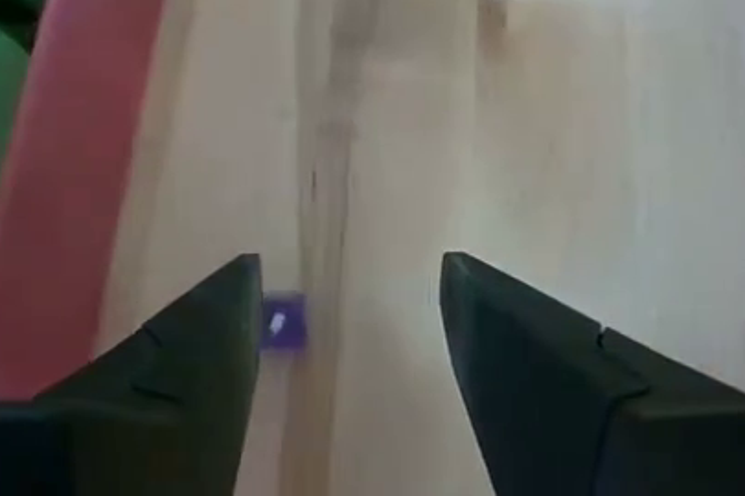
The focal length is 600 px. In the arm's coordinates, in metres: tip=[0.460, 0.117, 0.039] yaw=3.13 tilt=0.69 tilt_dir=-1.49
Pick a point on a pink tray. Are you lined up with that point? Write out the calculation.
Pink tray: at (35, 287)
Spot straight below the gripper: (355, 305)
Error right in the picture ~ -0.062 m
Error up in the picture ~ -0.001 m
Picture right, in the arm's axes = (cos(yaw), sin(yaw)) = (cos(3.13), sin(3.13)) = (-1.000, 0.012)
Picture up, in the arm's axes = (-sin(yaw), cos(yaw)) = (-0.012, -1.000)
Move = error right * picture right + error up * picture up = -0.062 * (-1.000, 0.012) + (-0.001) * (-0.012, -1.000) = (0.062, 0.000) m
Goal = tip + move = (0.460, 0.117) + (0.062, 0.000) = (0.522, 0.117) m
Distance to move = sqrt(0.062**2 + 0.000**2) = 0.062 m
Lined up (within 0.02 m)? 0.062 >= 0.02, so no
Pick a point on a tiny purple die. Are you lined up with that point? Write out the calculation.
Tiny purple die: at (286, 329)
Spot straight below the gripper: (355, 305)
Error right in the picture ~ -0.017 m
Error up in the picture ~ -0.006 m
Picture right, in the arm's axes = (cos(yaw), sin(yaw)) = (cos(3.13), sin(3.13)) = (-1.000, 0.012)
Picture up, in the arm's axes = (-sin(yaw), cos(yaw)) = (-0.012, -1.000)
Move = error right * picture right + error up * picture up = -0.017 * (-1.000, 0.012) + (-0.006) * (-0.012, -1.000) = (0.017, 0.006) m
Goal = tip + move = (0.460, 0.117) + (0.017, 0.006) = (0.477, 0.123) m
Distance to move = sqrt(0.017**2 + 0.006**2) = 0.018 m
Lined up (within 0.02 m)? 0.018 < 0.02, so yes
